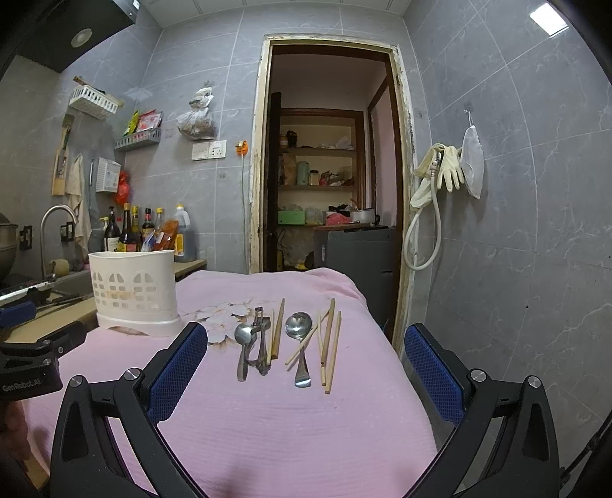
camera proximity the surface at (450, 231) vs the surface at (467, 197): The surface at (467, 197)
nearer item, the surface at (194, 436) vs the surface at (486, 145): The surface at (194, 436)
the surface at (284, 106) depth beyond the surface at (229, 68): 45.3 in
